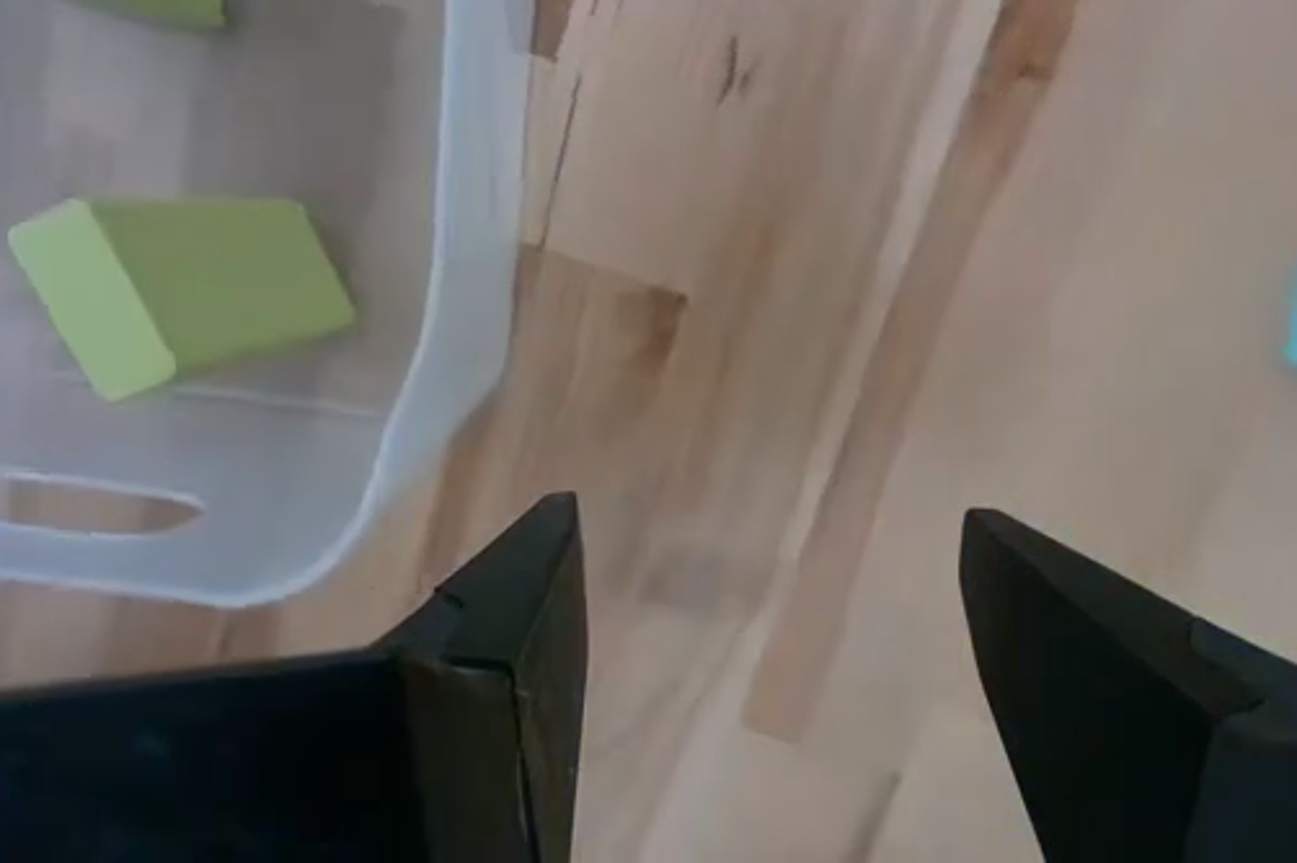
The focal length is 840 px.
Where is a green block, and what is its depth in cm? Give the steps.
Location: (187, 285)
Edge pixels: (159, 203), (209, 366)
Size in the image = sqrt((209 - 159)^2 + (366 - 203)^2) = 170 px
Physical size: about 2.7 cm
Distance = focal length * physical size / size in the image = 840 * 2.7 / 170 = 13.3 cm
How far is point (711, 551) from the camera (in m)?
0.19
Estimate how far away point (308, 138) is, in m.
0.18
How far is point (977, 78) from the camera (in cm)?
17.2
